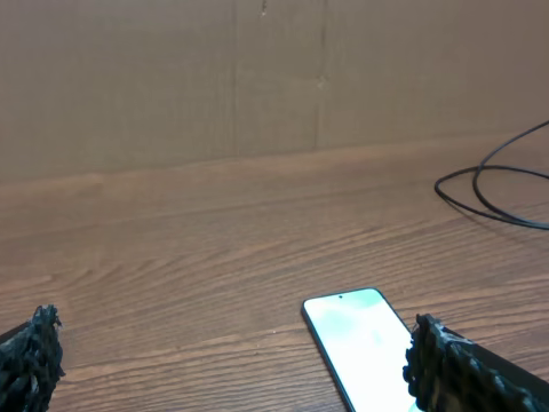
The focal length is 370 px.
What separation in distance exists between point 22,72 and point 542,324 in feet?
2.170

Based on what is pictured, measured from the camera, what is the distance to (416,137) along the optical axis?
727 mm

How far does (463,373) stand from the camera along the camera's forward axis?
0.258 feet

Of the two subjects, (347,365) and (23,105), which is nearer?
(347,365)

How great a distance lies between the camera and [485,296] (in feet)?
1.186

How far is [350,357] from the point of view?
28.6 centimetres

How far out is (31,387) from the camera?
7.9cm

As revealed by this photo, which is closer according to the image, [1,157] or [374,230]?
[374,230]

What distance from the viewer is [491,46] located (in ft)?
2.257

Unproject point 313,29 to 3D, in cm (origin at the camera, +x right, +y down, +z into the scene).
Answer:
(6.0, -27.3, 58.1)

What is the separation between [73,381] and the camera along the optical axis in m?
0.261

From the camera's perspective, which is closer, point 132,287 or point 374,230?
point 132,287

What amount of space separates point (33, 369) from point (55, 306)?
290 millimetres

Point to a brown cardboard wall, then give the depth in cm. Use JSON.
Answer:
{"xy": [217, 80], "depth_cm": 57.1}

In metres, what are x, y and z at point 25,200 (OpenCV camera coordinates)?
(-0.350, -0.007, 0.490)

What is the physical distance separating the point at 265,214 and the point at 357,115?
30.0 centimetres

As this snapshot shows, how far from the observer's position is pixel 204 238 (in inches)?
16.72

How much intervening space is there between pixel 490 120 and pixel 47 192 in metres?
0.802
